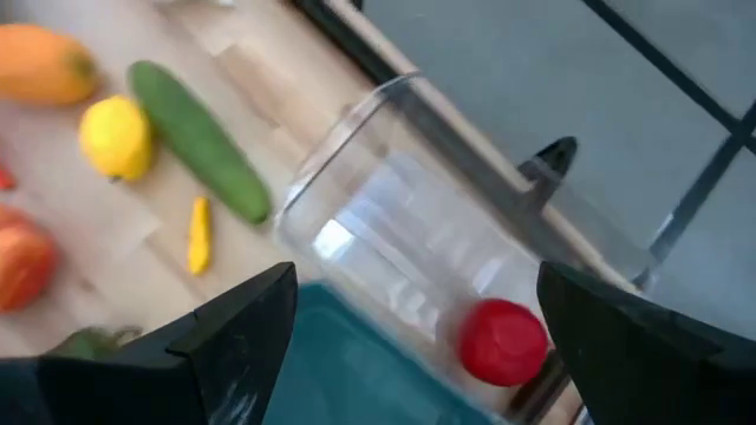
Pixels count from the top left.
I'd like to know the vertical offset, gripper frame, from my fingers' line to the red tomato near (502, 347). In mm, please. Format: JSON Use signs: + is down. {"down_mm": 137}
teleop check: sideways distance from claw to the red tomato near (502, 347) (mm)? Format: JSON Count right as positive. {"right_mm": 78}
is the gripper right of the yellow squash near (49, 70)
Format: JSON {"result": true}
